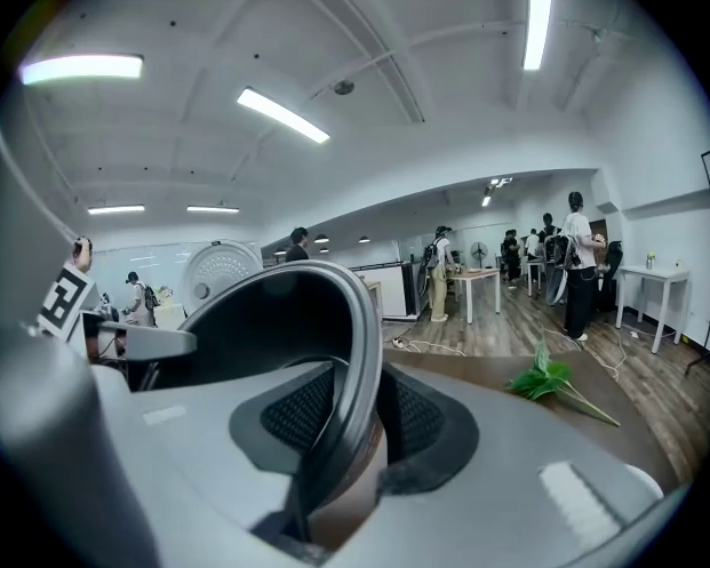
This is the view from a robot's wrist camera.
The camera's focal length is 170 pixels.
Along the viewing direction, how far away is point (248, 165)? 296.3 cm
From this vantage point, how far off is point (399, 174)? 250.7 cm
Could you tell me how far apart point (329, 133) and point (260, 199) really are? 313.5 cm
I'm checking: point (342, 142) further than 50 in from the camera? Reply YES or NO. YES
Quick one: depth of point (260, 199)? 450.8 cm
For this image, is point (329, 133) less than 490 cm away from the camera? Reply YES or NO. YES
